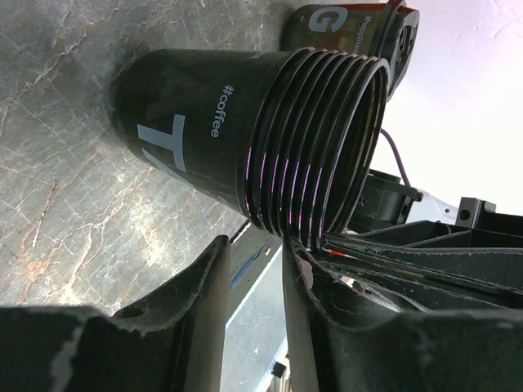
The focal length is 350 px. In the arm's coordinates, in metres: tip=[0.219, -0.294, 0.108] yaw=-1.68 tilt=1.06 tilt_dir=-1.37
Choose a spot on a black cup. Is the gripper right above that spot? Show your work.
Black cup: at (254, 122)
Spot straight below the gripper: (93, 178)
Error right in the picture ≈ 0.014 m
Error up in the picture ≈ 0.047 m
Picture right, in the arm's axes = (cos(yaw), sin(yaw)) = (cos(-1.68), sin(-1.68)) = (-0.109, -0.994)
Picture up, in the arm's axes = (-sin(yaw), cos(yaw)) = (0.994, -0.109)
Move = error right × picture right + error up × picture up = 0.014 × (-0.109, -0.994) + 0.047 × (0.994, -0.109) = (0.045, -0.019) m
Goal = tip + move = (0.219, -0.294) + (0.045, -0.019) = (0.264, -0.313) m
Length of the move = √(0.045² + (-0.019)²) = 0.049 m
Lined up (within 0.02 m)? 0.049 ≥ 0.02, so no
